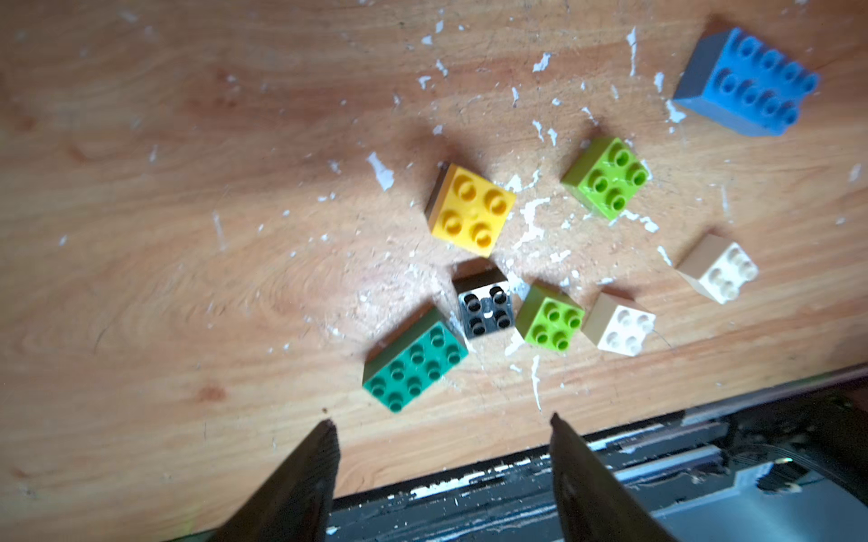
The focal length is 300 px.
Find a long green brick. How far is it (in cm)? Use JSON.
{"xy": [426, 351], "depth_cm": 19.0}
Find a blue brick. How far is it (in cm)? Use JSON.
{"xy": [742, 85], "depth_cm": 16.3}
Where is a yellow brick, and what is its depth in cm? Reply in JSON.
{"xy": [471, 207], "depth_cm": 14.3}
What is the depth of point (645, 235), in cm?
20.9
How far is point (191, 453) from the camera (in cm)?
21.0
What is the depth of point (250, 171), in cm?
15.7
